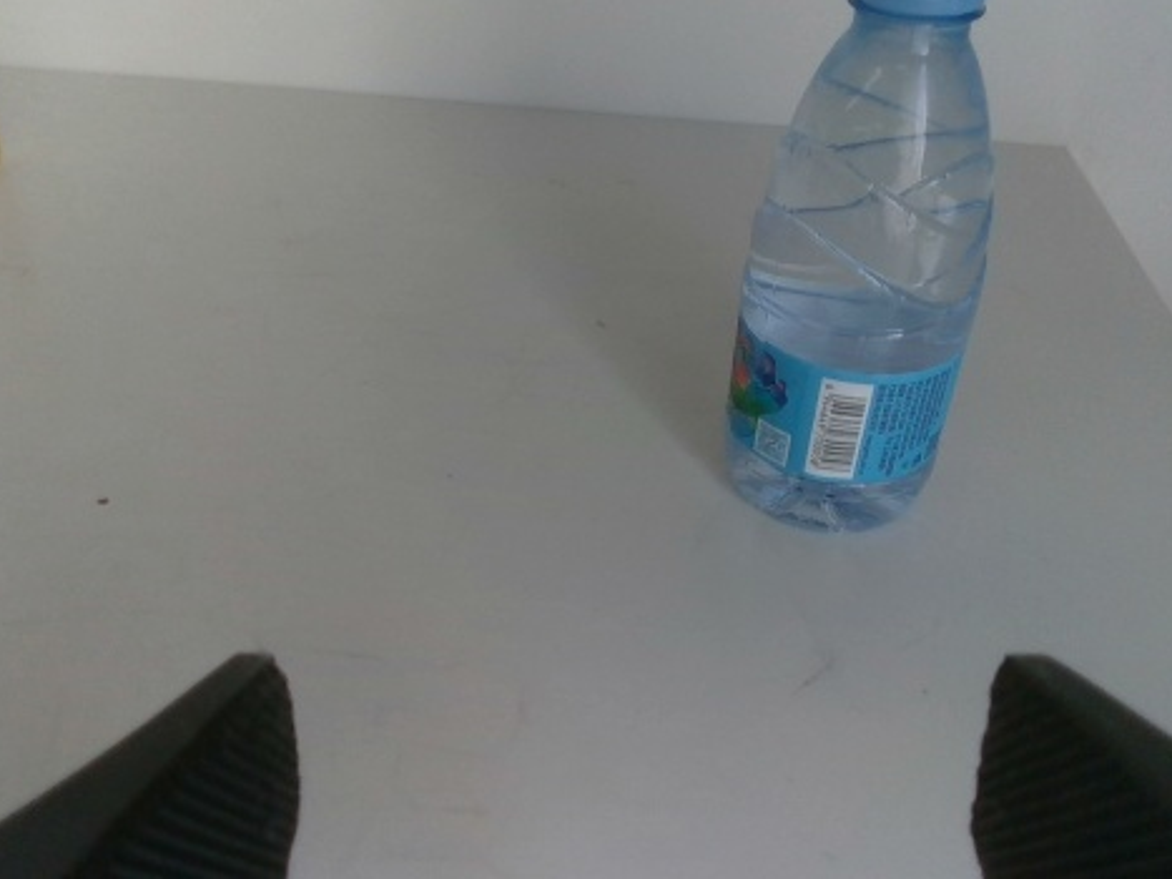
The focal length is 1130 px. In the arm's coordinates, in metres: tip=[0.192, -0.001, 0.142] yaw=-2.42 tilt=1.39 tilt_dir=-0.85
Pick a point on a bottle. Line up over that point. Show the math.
Bottle: at (867, 262)
Going straight down, the gripper lands: below the image
Gap right in the image ~ 0.065 m
Gap up in the image ~ 0.183 m
Image right, in the arm's axes = (cos(yaw), sin(yaw)) = (cos(-2.42), sin(-2.42)) = (-0.751, -0.661)
Image up, in the arm's axes = (-sin(yaw), cos(yaw)) = (0.661, -0.751)
Move = gap right * image right + gap up * image up = 0.065 * (-0.751, -0.661) + 0.183 * (0.661, -0.751) = (0.072, -0.180) m
New position = tip + move = (0.192, -0.001) + (0.072, -0.180) = (0.264, -0.181) m
Distance to move = sqrt(0.072**2 + (-0.180)**2) = 0.194 m
Already lined up (within 0.02 m)? 0.194 >= 0.02, so no
